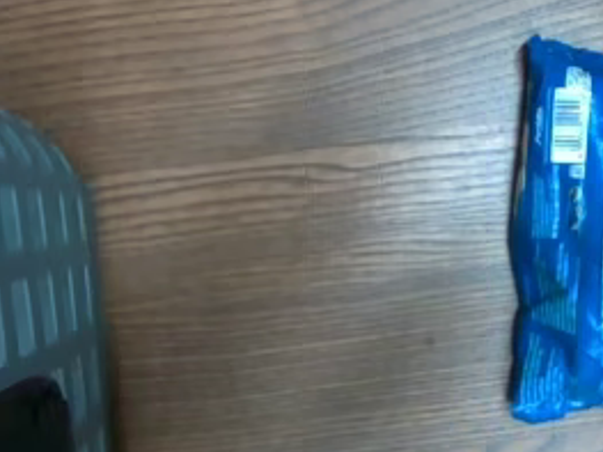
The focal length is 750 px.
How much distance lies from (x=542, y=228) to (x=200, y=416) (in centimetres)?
19.8

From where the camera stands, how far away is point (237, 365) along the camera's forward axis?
0.402 meters

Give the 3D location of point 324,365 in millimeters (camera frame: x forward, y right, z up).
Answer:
(395, 13, -71)

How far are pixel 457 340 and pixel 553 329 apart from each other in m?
0.052

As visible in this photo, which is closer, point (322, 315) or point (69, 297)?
point (69, 297)

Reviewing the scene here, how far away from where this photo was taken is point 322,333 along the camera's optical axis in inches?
15.55

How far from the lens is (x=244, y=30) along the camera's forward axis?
396mm

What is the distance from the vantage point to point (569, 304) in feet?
1.145

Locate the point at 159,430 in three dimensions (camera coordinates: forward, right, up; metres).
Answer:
(0.409, -0.069, -0.103)

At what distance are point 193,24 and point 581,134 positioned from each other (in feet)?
0.682

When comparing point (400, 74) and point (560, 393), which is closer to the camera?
point (560, 393)

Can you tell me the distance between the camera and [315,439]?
0.397 m

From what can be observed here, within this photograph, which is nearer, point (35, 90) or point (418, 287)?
point (418, 287)

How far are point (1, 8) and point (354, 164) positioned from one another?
20.0cm

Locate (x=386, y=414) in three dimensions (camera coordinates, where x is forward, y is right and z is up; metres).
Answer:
(0.391, 0.045, -0.096)

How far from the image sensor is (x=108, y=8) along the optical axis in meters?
0.406

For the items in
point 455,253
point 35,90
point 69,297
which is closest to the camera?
point 69,297

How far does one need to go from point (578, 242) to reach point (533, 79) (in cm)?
8.5

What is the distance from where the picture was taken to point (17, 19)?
16.26 inches

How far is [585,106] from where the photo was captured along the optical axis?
344mm

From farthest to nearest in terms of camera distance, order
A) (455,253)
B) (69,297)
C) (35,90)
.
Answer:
(35,90) → (455,253) → (69,297)

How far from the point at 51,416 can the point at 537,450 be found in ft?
1.102

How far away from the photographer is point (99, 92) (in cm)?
40.8
